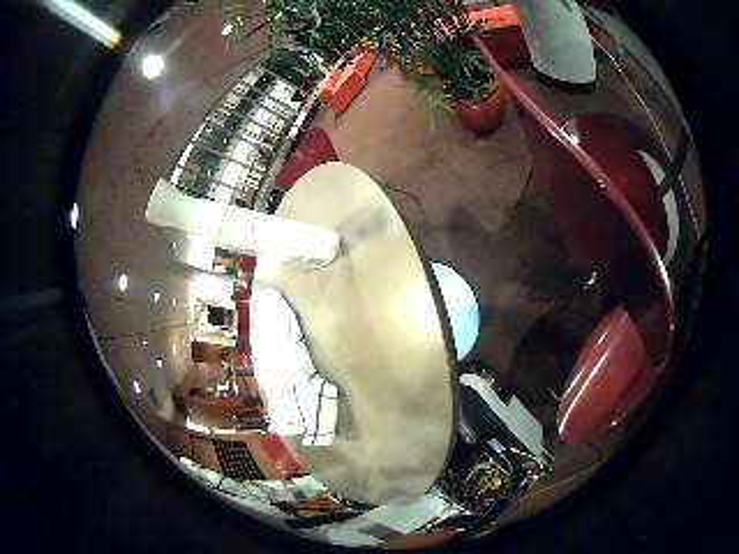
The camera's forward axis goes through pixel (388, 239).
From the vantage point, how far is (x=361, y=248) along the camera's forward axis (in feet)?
0.718

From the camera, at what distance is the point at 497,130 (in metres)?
0.980

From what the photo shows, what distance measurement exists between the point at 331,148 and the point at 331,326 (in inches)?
30.89

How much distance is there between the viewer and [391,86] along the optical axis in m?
2.174

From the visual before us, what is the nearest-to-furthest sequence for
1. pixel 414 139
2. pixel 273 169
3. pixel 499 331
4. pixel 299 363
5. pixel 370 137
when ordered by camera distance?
1. pixel 299 363
2. pixel 499 331
3. pixel 414 139
4. pixel 370 137
5. pixel 273 169

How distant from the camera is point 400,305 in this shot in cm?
15.9

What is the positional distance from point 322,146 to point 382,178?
3.036 ft

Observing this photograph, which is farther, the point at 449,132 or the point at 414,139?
the point at 414,139

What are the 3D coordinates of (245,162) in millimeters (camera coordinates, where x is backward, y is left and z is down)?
(-3990, 4410, -2040)

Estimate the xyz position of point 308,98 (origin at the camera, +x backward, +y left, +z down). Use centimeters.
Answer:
(-430.7, 269.4, -421.1)

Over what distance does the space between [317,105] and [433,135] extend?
540.1 centimetres

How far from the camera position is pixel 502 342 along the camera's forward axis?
0.674 metres

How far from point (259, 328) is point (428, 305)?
1.508ft

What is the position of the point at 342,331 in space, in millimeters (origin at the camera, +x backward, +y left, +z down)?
(-200, 65, 129)

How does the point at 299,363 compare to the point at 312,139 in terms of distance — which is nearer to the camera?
the point at 299,363

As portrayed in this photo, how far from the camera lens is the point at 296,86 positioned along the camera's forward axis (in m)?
4.434

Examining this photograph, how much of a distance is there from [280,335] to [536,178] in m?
0.567

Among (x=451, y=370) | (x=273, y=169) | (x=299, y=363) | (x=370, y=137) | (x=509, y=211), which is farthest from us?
(x=273, y=169)

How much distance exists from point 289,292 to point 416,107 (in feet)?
6.526

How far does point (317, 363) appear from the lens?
217mm

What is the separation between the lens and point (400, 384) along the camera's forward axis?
132 millimetres

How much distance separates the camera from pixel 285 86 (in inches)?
165.06

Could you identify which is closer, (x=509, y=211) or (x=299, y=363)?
(x=299, y=363)
